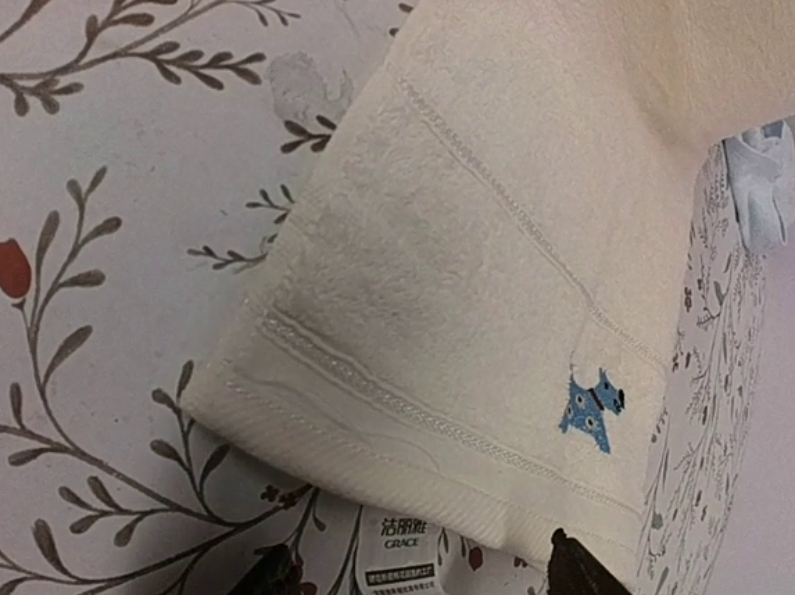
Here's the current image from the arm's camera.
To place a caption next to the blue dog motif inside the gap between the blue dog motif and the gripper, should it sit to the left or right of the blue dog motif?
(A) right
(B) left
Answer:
(B) left
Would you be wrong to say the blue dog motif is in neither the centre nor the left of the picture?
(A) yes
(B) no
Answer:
(B) no
